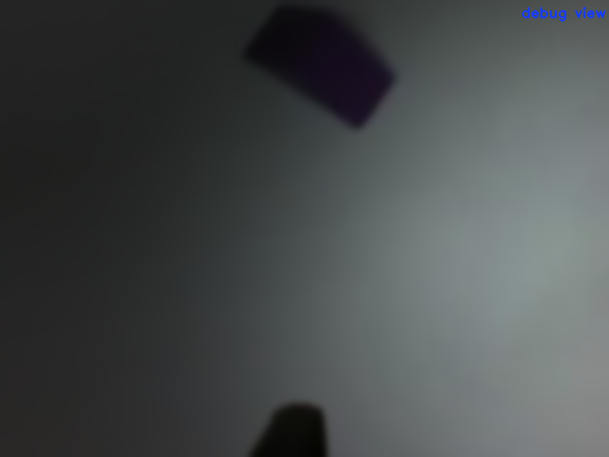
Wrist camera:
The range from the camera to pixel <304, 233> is thirty-five centimetres.
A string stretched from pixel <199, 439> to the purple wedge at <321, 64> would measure fifteen centimetres.
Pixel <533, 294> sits thirty-four centimetres from the camera.
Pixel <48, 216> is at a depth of thirty-six centimetres.
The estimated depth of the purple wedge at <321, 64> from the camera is thirty-five centimetres.
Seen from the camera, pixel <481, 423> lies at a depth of thirty-three centimetres.
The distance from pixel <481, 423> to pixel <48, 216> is eighteen centimetres.
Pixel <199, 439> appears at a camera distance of thirty-three centimetres.
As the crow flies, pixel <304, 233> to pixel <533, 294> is nine centimetres.
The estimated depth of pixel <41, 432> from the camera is thirty-four centimetres.
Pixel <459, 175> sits thirty-five centimetres from the camera.
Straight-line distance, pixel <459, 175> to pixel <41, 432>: eighteen centimetres.
